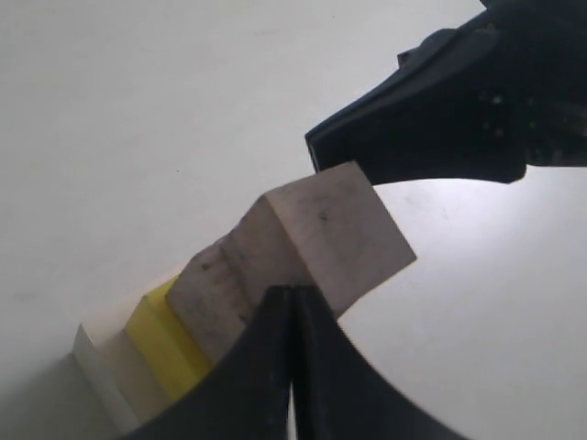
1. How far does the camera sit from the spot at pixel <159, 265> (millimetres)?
Somewhere near 344 millimetres.
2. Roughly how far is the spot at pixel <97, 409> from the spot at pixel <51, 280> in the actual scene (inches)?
Somewhere around 4 inches.
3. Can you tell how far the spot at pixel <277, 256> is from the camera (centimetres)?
Depth: 13 centimetres.
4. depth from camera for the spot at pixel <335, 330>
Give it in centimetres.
It's about 9 centimetres away.
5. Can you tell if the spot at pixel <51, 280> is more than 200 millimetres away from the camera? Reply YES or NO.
YES.
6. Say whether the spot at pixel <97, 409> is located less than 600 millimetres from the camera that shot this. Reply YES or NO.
YES.
